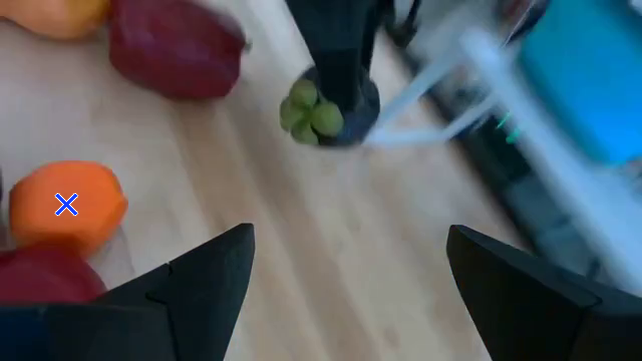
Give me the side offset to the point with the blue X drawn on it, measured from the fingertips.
4.6 inches to the left
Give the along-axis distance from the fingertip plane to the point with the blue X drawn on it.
1.0 inches
